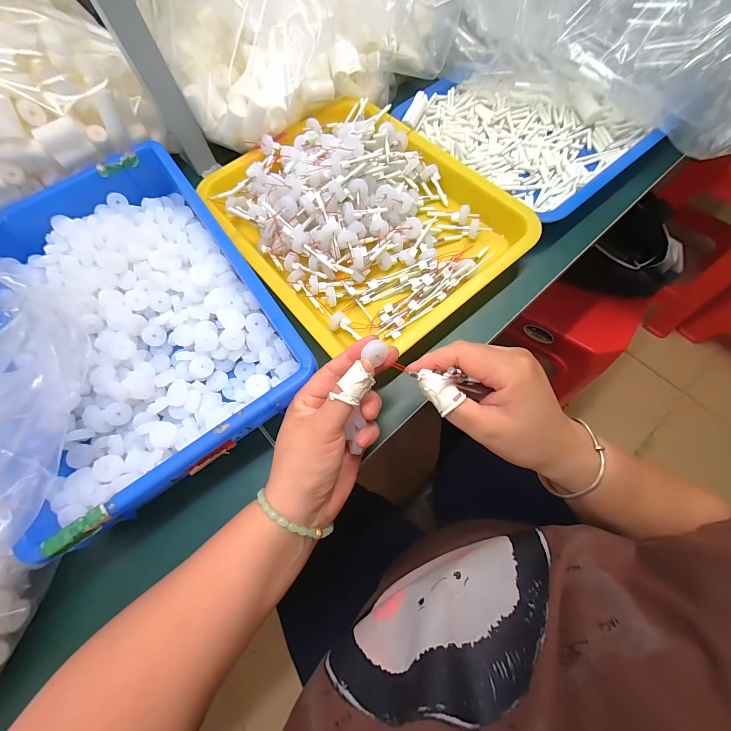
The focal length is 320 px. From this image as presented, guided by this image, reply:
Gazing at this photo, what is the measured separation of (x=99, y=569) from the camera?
0.280m

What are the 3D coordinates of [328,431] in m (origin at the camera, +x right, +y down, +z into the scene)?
(-0.026, 0.047, 0.228)

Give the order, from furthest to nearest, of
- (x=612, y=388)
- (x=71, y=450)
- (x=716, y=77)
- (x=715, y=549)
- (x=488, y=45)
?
(x=612, y=388) > (x=488, y=45) > (x=716, y=77) > (x=71, y=450) > (x=715, y=549)

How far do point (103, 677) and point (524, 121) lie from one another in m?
0.661

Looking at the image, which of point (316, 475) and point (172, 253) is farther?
point (172, 253)

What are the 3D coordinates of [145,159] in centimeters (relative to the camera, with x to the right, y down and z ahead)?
(-26.0, -24.3, 38.3)

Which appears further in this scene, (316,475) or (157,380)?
(157,380)

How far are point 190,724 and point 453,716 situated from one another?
0.162 m

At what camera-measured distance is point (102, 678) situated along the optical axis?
0.623 ft

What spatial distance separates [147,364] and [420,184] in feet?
1.189

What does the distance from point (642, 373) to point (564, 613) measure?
113.8 cm

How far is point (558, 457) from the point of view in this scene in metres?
0.231

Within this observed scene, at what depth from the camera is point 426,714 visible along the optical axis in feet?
0.574

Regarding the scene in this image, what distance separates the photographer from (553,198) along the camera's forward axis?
14.94 inches

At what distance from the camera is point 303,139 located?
0.383m

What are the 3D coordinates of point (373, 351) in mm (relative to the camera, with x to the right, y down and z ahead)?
(6, -10, 240)

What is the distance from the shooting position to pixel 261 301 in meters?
0.291

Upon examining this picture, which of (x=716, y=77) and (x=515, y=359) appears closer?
(x=515, y=359)

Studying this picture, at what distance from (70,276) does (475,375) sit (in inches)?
16.27

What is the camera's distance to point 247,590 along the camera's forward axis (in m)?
0.209

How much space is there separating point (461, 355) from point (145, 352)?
308 mm

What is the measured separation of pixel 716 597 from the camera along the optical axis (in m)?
0.177

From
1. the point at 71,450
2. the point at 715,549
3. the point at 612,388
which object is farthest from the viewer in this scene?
the point at 612,388
